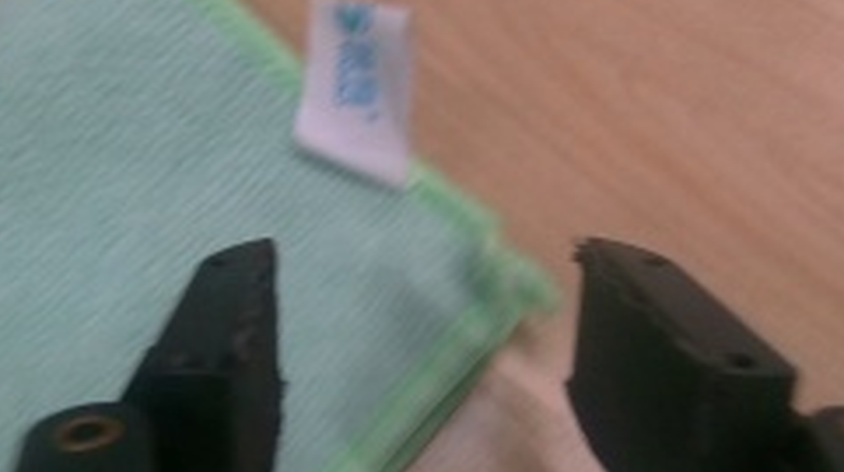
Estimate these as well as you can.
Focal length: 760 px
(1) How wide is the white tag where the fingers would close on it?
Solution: I'd say 0.022 meters.
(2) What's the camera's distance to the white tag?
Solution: Roughly 0.153 meters from the viewpoint.
